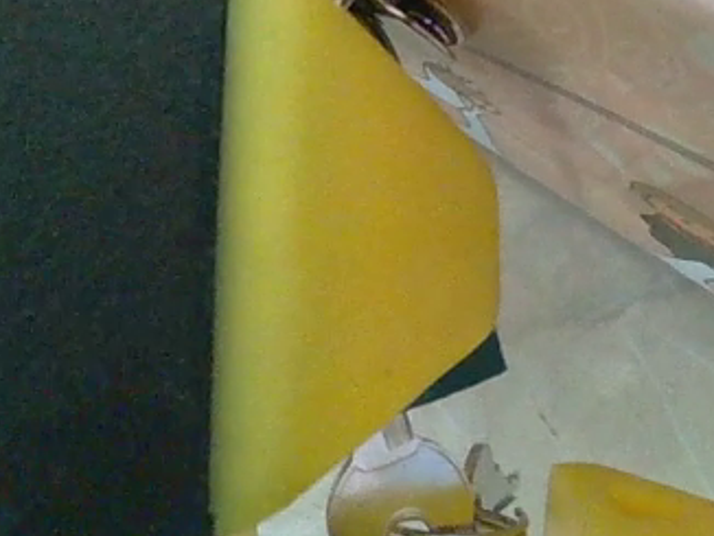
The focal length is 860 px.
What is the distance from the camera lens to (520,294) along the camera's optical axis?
15.7cm

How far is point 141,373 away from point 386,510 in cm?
6.6

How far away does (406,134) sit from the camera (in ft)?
0.21

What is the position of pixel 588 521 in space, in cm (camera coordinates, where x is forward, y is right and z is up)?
(7.7, 2.0, -2.2)

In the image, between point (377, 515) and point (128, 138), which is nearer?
point (128, 138)

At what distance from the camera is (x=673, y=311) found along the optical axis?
0.15 m

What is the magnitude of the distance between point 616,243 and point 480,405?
0.04 m

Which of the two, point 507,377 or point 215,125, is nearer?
point 215,125

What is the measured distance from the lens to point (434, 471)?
111 mm

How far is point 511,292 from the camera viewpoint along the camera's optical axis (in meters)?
0.16

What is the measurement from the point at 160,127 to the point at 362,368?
2.3cm

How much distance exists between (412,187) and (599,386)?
95 millimetres

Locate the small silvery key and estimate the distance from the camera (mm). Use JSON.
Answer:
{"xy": [406, 508], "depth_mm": 110}

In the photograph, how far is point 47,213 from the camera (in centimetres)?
4.9

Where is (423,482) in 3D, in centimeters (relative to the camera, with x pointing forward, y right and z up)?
(11.1, 0.8, -2.7)

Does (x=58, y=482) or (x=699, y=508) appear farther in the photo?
(x=699, y=508)

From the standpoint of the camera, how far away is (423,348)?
7.1 centimetres

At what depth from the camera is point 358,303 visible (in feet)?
0.20
